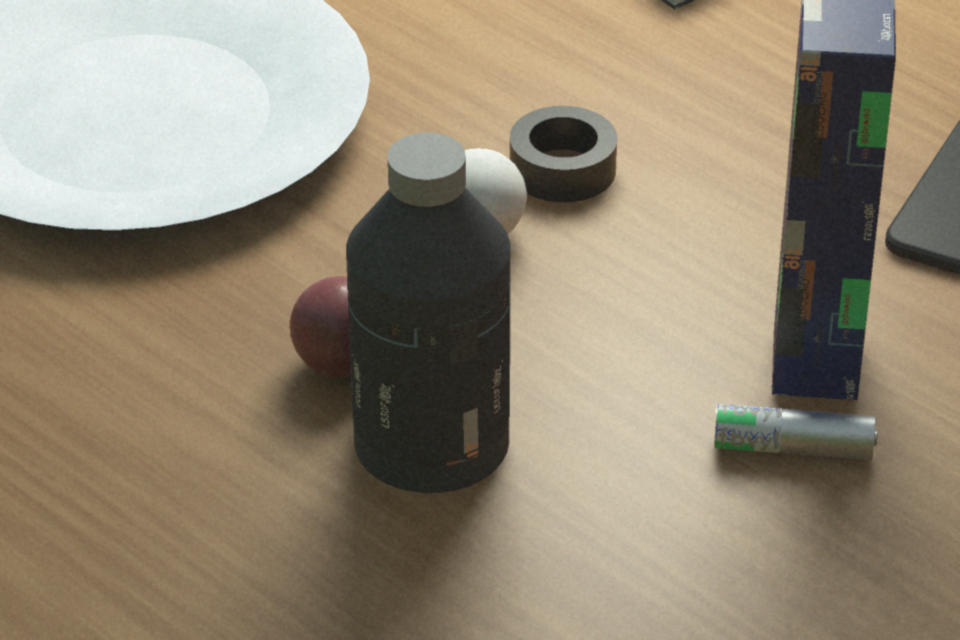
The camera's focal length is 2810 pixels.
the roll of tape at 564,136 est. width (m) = 0.05
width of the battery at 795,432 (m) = 0.02
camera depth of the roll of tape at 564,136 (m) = 1.32
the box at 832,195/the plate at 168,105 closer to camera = box
